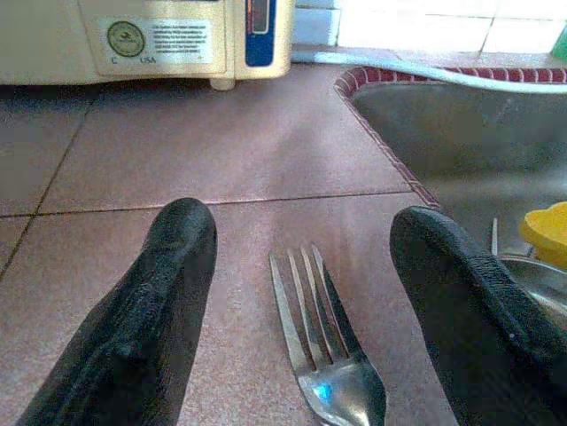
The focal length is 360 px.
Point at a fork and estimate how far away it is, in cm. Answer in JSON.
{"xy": [323, 364], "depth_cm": 11.6}
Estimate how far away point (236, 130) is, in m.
0.23
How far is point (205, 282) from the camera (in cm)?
9.0
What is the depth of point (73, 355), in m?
0.05
